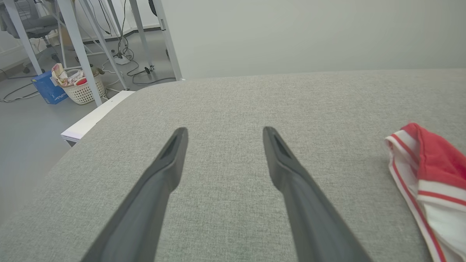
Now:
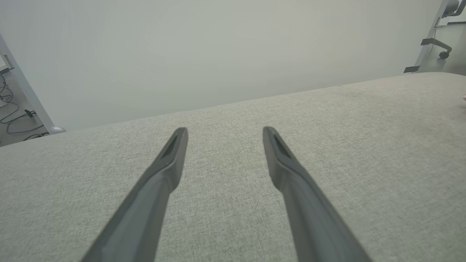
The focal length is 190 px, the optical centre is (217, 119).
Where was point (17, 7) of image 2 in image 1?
out of view
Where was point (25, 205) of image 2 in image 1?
[211, 111]
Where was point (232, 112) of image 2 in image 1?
[351, 75]
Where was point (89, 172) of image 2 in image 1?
[245, 99]
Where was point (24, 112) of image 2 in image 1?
[143, 69]
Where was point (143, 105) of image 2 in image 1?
[253, 68]
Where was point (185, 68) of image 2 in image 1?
[299, 37]
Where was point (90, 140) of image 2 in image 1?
[235, 82]
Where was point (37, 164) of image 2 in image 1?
[205, 92]
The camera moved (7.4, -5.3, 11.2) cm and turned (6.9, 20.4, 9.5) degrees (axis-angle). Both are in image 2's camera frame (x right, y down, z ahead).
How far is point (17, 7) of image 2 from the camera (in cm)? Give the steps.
In image 1: out of view, so can't triangulate
Depth ≈ 38.1 cm
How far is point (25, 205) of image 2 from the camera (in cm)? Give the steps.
In image 1: (211, 111)
Lens distortion: too large to triangulate
Depth ≈ 17.9 cm
